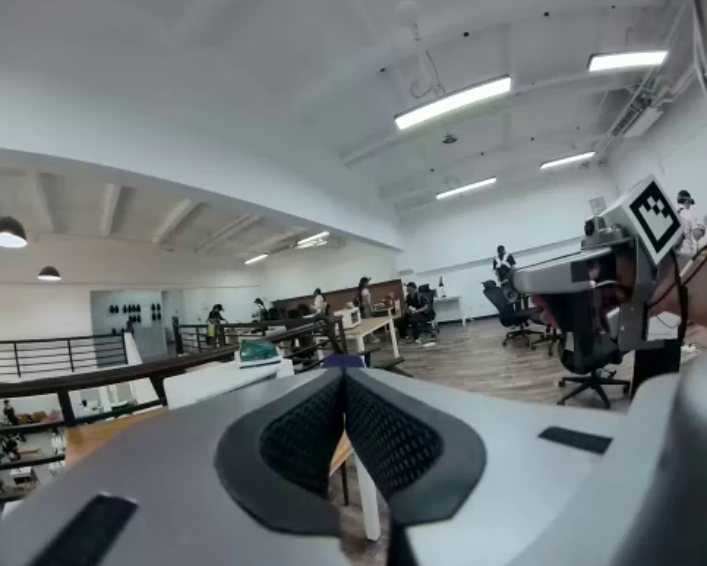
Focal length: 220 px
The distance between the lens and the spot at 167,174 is 1.066 meters.
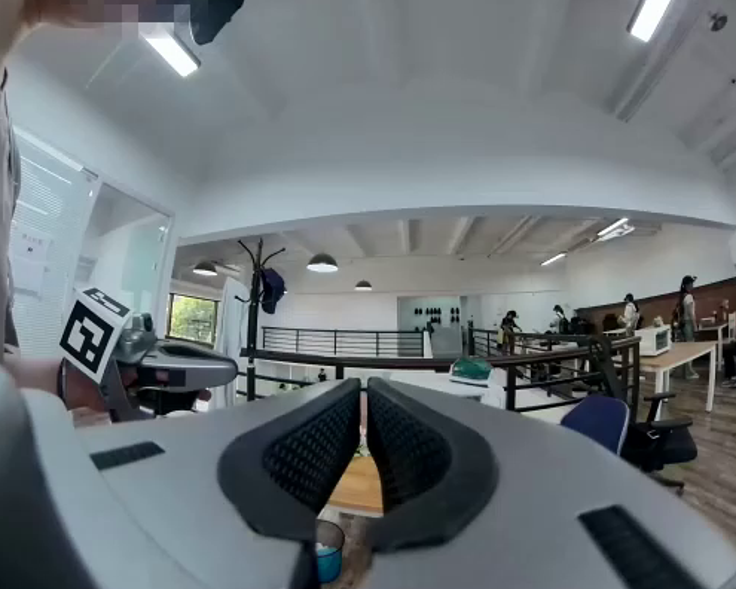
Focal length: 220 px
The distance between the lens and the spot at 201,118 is 1.791 meters.
